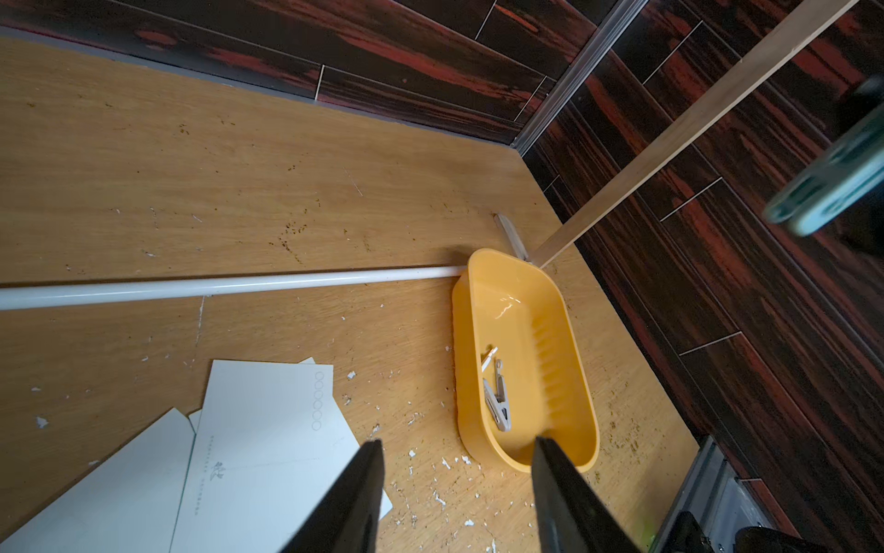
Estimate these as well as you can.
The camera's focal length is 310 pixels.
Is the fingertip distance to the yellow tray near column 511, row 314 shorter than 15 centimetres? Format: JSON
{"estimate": false}
